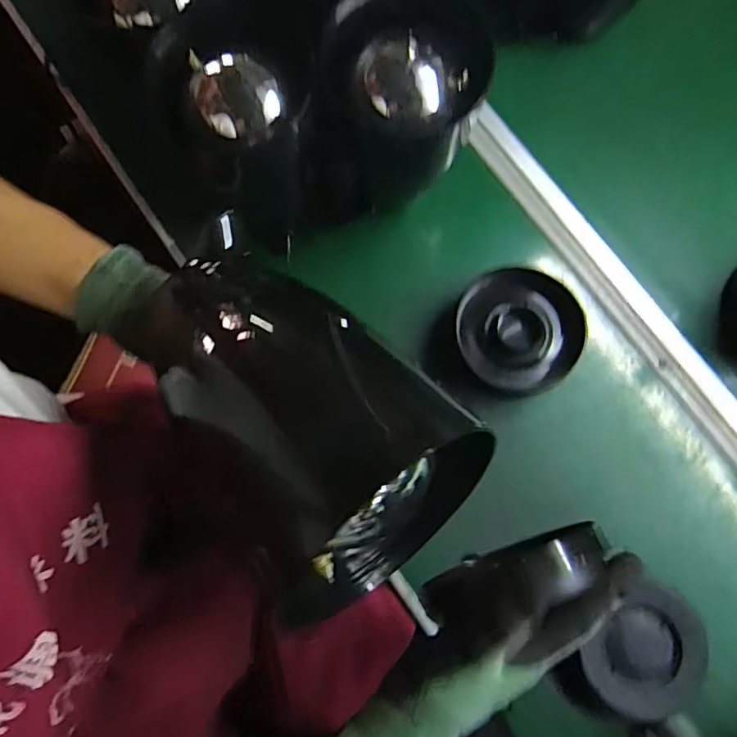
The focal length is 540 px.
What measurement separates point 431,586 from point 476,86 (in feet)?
1.22

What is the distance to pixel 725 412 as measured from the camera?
1.753ft

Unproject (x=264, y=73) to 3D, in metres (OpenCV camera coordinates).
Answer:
(-0.082, -0.235, 0.432)

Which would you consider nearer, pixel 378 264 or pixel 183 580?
pixel 183 580

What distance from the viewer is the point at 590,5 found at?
573 mm

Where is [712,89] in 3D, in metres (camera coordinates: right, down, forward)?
(0.355, -0.289, 0.563)

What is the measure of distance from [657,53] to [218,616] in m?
0.68

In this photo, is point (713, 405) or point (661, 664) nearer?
point (661, 664)

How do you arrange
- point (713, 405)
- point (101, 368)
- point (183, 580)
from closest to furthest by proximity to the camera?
point (183, 580), point (713, 405), point (101, 368)

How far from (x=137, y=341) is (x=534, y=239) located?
1.296 feet

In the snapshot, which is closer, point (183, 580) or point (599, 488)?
point (183, 580)

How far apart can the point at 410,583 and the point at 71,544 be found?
1.073 ft

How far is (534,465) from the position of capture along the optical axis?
0.53 metres

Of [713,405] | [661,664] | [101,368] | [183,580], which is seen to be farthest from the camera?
[101,368]

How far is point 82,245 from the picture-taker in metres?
0.34

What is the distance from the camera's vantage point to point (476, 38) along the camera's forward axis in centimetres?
41.6

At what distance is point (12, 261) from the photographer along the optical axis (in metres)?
0.33

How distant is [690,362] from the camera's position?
0.54m

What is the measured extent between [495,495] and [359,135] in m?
0.35

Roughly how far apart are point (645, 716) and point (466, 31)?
58.0cm

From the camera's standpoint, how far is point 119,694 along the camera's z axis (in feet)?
1.14

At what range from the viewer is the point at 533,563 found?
1.015ft

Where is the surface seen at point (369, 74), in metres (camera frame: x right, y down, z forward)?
(0.001, -0.231, 0.428)
